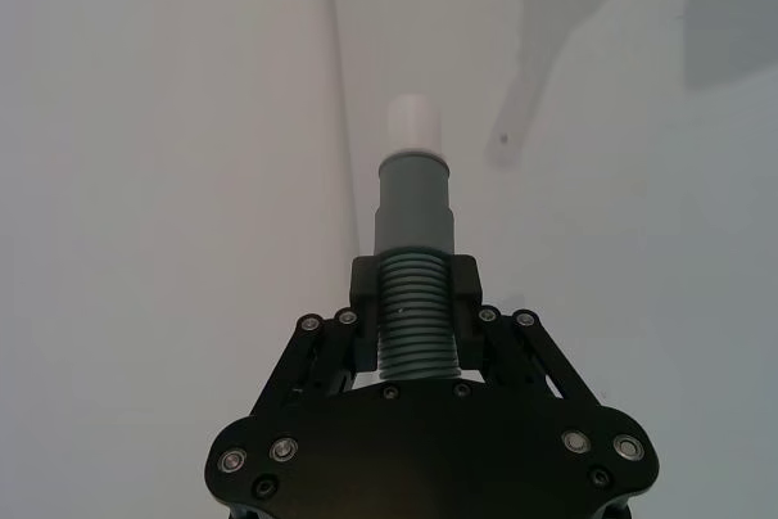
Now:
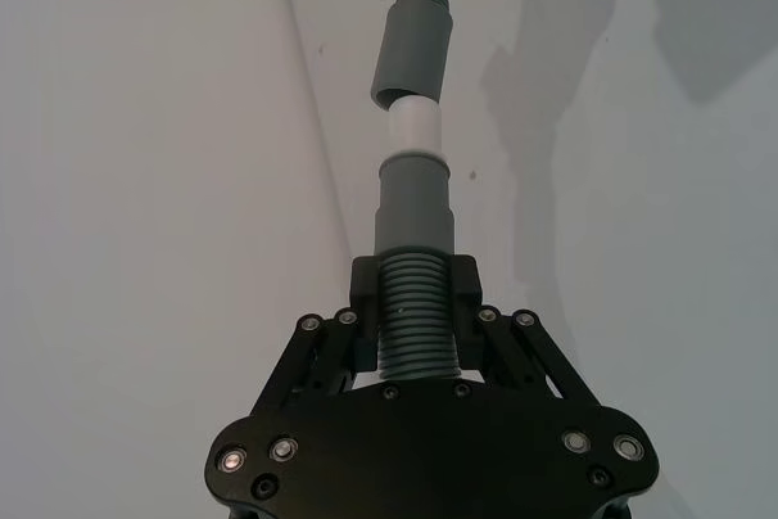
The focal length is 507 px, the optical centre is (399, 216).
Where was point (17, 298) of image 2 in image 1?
[13, 196]
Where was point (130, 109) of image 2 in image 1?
[152, 17]
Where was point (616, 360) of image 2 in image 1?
[645, 347]
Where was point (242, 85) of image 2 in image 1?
[272, 13]
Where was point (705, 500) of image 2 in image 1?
[719, 496]
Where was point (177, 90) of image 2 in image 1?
[204, 6]
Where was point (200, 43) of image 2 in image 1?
out of view
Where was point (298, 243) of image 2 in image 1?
[309, 186]
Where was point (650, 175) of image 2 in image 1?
[712, 166]
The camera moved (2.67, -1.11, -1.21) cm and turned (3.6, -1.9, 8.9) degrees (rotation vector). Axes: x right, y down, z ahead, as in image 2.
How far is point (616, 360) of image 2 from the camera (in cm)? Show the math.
Match in image 1: (645, 347)
Lens distortion: small
With the camera's turn undone = (645, 347) rotated by (-3.6, 1.9, -8.9) degrees = (691, 341)
Shift in x = 691 - 616 = 75 px
Pixels from centre = 691 - 399 = 292 px
Depth = (focal length * move right - pixels from centre * move ahead) / shift = (507 * 2.67 - 292 * (-1.21)) / 75 = (1353.69 - (-353.32)) / 75 = 1707.01 / 75 = 22.8 cm
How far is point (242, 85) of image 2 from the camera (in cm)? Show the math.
Match in image 1: (272, 13)
Lens distortion: small
With the camera's turn undone = (272, 13) rotated by (-3.6, 1.9, -8.9) degrees = (266, 70)
Shift in x = 266 - 242 = 24 px
Pixels from centre = 266 - 399 = -133 px
Depth = (focal length * move right - pixels from centre * move ahead) / shift = (507 * 2.67 - (-133) * (-1.21)) / 24 = (1353.69 - 160.93) / 24 = 1192.76 / 24 = 49.7 cm
